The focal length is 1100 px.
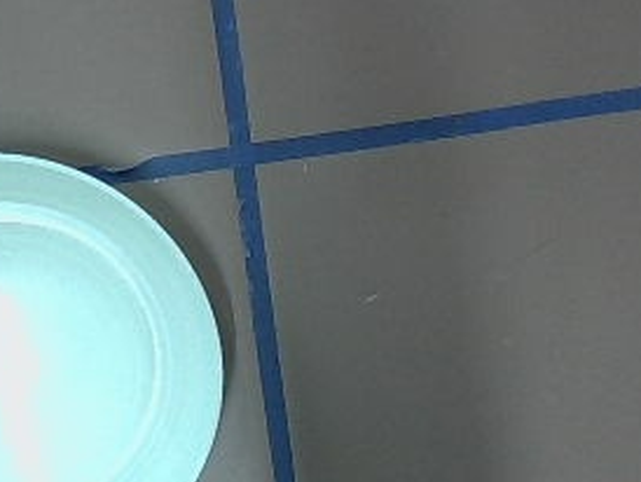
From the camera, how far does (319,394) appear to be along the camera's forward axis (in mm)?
512

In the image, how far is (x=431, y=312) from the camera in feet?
1.68

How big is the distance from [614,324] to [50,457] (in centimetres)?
27.0

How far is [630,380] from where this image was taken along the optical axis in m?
0.53

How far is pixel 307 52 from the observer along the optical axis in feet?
1.63

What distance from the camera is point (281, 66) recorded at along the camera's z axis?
0.50 meters

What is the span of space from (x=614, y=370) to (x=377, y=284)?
120 millimetres

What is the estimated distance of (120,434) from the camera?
1.640 ft

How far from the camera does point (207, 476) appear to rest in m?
0.51

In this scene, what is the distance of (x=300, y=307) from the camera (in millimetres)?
507

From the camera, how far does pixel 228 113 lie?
49.5 cm

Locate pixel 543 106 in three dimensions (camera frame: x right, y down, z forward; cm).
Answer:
(10.1, -6.1, 50.8)

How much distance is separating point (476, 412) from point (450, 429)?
0.047ft

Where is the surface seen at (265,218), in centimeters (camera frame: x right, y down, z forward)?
(-2.5, -1.0, 50.1)

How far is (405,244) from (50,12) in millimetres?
191

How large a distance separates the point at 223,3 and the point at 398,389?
194mm

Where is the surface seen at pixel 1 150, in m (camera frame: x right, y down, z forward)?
(-0.144, -0.041, 0.487)

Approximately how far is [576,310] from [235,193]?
0.17 metres
